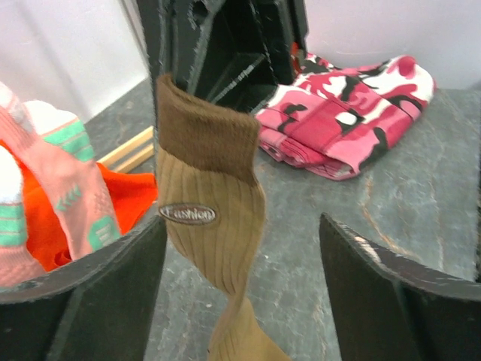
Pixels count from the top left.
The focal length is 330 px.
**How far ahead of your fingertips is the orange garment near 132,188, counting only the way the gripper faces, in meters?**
0.203 meters in the pointing direction.

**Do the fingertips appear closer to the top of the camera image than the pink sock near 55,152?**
No.

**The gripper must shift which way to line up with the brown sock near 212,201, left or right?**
Hmm, left.

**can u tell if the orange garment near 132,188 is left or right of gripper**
I'd say left.

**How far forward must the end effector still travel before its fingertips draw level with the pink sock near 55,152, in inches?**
5.3 inches more.

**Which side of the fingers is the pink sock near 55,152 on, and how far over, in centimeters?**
That's 17.6 centimeters left.

